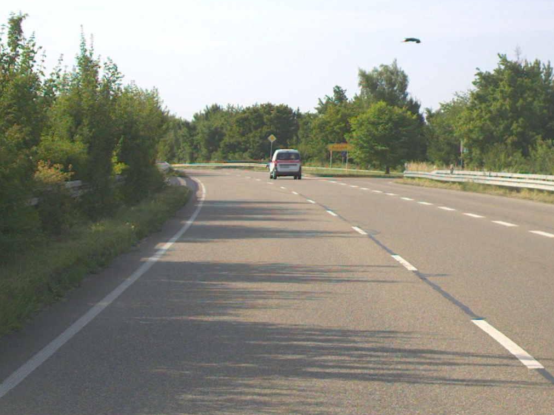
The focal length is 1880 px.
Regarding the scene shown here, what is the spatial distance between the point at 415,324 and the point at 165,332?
2477 millimetres

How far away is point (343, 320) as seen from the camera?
17.9m

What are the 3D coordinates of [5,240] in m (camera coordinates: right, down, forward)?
(-2.97, 0.36, 20.69)

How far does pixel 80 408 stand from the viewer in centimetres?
1159

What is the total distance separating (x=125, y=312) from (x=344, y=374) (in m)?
5.50

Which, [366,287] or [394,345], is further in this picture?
[366,287]

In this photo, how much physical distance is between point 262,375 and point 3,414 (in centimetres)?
263

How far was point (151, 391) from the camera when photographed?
12455 millimetres

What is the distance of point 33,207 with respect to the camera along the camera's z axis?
74.7ft

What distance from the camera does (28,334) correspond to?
16.0 metres

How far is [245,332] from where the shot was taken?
16.7 meters

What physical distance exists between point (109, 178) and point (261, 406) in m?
25.6

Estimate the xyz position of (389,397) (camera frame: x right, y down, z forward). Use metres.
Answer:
(0.74, 1.23, 12.27)

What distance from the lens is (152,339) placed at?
628 inches

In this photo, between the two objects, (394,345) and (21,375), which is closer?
(21,375)

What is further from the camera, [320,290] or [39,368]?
[320,290]

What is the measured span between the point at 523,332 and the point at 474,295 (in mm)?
4042

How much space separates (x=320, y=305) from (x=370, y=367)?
5.57m

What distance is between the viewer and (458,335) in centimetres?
1657

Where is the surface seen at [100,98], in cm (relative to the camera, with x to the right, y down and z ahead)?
(-347, -212, 3696)

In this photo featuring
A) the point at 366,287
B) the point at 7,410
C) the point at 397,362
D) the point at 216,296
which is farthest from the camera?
the point at 366,287

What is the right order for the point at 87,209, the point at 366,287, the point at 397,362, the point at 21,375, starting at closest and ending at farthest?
1. the point at 21,375
2. the point at 397,362
3. the point at 366,287
4. the point at 87,209

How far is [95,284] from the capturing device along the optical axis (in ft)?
72.4
